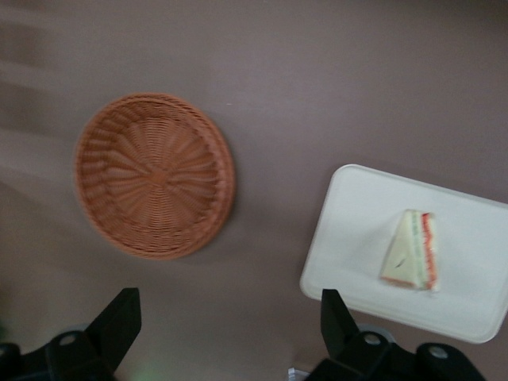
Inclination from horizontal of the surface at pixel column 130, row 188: 1 deg
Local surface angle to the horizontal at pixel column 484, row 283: 1 deg
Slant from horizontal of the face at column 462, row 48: 0 deg
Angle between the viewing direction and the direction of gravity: 9 deg
